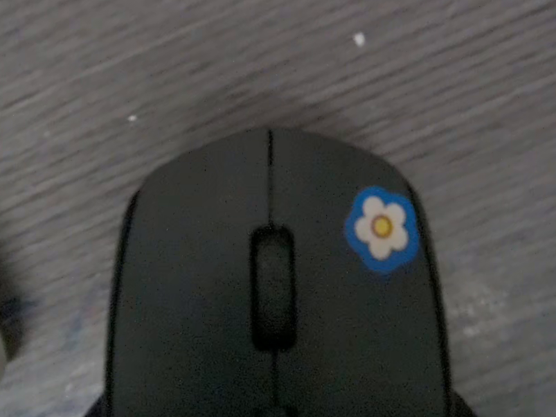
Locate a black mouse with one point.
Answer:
[274, 305]

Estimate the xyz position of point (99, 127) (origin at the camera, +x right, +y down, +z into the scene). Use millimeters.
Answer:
(-36, -16, 94)

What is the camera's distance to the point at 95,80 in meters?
0.092

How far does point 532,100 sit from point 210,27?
6.4cm

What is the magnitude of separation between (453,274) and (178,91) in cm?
6.5

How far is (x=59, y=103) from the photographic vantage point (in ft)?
0.306

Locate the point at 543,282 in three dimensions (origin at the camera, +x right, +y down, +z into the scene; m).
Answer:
(0.054, 0.014, 0.095)

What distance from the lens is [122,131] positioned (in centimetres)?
9.4

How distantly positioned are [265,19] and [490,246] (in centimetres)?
6.2

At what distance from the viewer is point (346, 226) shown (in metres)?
0.074

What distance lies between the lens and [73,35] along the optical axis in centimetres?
9.0

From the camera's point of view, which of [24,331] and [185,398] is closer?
[185,398]

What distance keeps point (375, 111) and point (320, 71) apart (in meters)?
0.013

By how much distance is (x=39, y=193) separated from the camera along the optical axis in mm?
97

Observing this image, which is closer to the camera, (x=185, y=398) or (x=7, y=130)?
(x=185, y=398)

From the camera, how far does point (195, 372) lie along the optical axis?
0.071 metres

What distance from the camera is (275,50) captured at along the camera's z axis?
0.291ft
